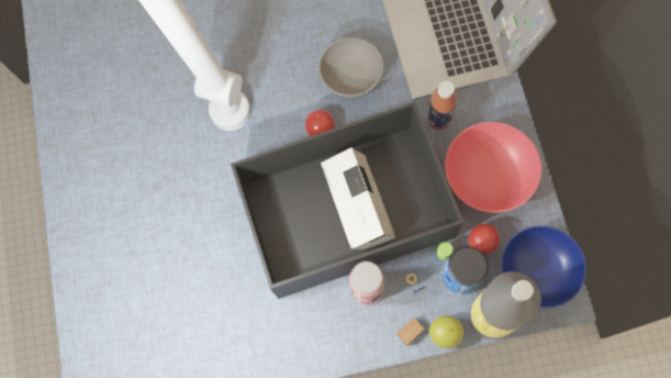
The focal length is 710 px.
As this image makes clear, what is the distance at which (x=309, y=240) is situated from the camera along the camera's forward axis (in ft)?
4.746

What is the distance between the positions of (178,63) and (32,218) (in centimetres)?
111.6

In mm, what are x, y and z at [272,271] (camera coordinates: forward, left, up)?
(1430, 126, -168)

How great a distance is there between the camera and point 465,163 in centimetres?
147.5

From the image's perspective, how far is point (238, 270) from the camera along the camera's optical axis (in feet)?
4.716

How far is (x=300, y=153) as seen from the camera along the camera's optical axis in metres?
1.434

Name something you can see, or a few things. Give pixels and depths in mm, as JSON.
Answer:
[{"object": "bottle", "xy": [442, 106], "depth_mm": 1404}, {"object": "can", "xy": [465, 269], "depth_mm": 1304}, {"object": "bowl", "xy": [547, 263], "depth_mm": 1406}, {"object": "jar", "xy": [367, 282], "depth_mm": 1282}]

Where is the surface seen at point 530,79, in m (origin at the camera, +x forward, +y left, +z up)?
(2.320, -0.633, 0.353)

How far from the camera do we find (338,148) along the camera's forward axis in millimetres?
1482

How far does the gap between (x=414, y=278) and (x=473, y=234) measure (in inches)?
5.72

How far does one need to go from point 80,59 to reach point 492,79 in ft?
2.984

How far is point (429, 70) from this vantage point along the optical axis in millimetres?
1538

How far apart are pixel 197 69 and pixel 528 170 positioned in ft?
2.236

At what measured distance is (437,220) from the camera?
1.445 m

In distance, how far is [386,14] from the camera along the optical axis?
62.78 inches
